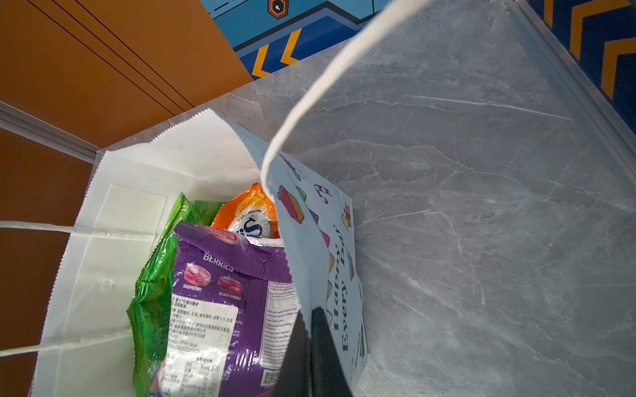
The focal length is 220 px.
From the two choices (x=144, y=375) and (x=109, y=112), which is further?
(x=109, y=112)

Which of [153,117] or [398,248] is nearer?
[398,248]

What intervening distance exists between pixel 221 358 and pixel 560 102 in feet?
1.675

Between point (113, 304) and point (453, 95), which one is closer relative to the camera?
point (113, 304)

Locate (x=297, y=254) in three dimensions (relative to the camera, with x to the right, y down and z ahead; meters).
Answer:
(-0.005, 0.024, 0.092)

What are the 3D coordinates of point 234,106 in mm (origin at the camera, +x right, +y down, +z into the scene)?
(-194, -205, 572)

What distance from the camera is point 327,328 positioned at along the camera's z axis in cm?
8.0

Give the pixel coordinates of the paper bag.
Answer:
[320,240]

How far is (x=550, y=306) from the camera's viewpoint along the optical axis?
261 mm

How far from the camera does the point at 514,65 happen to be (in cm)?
36.7

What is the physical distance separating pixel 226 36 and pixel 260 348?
0.571 meters

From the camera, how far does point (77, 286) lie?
0.565 feet

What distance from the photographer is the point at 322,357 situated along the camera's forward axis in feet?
0.222

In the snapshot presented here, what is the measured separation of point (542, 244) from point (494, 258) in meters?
0.057

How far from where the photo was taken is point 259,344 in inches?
5.83

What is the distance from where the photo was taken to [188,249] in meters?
0.160

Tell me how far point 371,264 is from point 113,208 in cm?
31.3

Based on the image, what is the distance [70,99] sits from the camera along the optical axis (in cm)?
58.5
